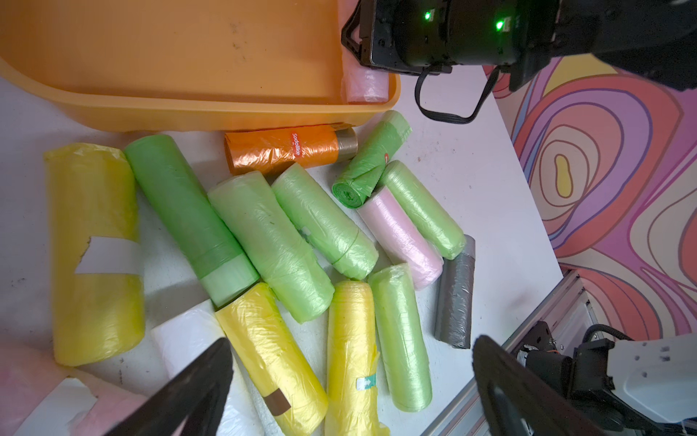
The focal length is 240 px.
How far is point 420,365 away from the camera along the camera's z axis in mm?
269

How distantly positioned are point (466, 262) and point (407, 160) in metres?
0.171

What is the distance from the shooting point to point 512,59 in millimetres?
166

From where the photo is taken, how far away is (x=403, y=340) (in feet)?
0.881

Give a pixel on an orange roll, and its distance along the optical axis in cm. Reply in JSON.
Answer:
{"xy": [290, 149], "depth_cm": 25.9}

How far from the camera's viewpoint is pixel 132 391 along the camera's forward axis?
0.633ft

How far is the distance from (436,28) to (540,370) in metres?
0.461

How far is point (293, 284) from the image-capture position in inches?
8.88

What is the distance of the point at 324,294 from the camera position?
0.772 ft

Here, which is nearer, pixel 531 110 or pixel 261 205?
pixel 261 205

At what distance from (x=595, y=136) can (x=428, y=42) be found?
0.522 metres

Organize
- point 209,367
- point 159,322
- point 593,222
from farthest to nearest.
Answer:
1. point 593,222
2. point 159,322
3. point 209,367

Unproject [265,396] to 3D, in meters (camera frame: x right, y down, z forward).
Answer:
(-0.073, 0.146, 0.209)

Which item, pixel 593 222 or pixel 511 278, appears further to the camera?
pixel 593 222

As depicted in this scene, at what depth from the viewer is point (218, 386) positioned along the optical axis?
8.7 centimetres

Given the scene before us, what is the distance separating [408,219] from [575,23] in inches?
8.31

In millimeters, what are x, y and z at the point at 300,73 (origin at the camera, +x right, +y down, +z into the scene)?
(-67, -177, 327)

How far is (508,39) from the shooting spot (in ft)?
0.523
